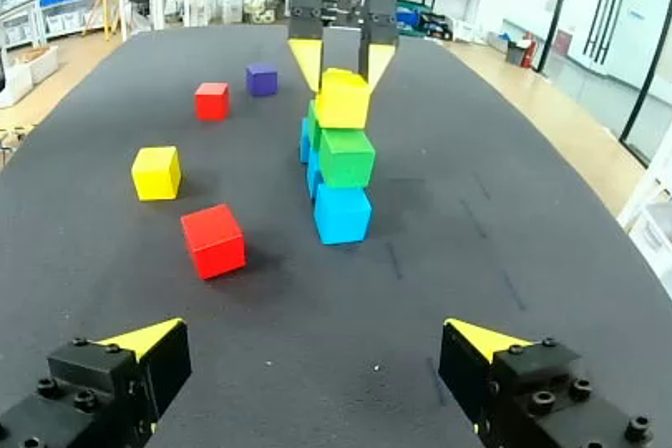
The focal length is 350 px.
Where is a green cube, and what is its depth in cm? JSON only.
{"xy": [347, 155], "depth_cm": 21.9}
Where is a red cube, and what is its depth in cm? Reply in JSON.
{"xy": [211, 229], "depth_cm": 19.7}
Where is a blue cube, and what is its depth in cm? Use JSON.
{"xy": [340, 213], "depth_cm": 22.3}
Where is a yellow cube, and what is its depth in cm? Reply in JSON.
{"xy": [156, 168], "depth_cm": 23.3}
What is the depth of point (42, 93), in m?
2.00
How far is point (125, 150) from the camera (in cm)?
29.5
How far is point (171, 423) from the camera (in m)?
0.13
